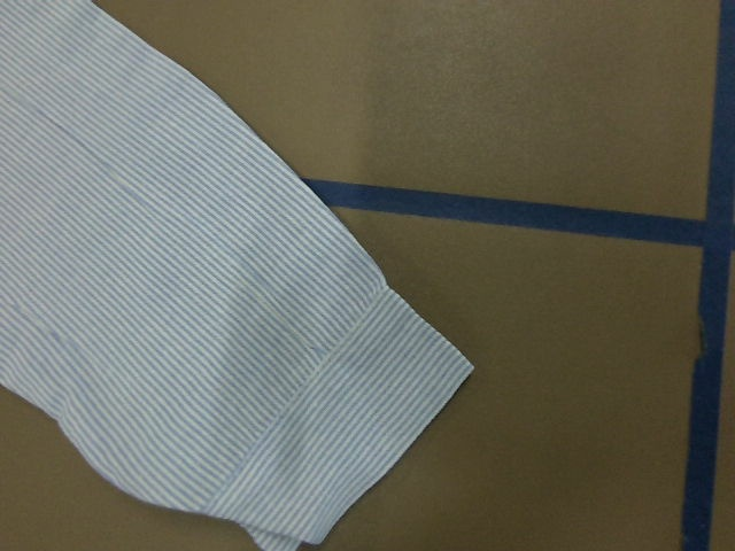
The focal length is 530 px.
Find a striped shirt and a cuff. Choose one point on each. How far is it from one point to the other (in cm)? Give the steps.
Striped shirt: pixel (208, 333), depth ≈ 20.7 cm
Cuff: pixel (394, 372), depth ≈ 19.9 cm
Gap across the image ≈ 7.3 cm
Depth gap = 20.7 - 19.9 = 0.8 cm
Distance = √(gap across the image² + depth gap²) = √(7.3² + 0.8²) = 7.3 cm
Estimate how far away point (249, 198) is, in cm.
21.1
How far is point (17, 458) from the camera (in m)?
0.21
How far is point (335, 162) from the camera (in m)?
0.21
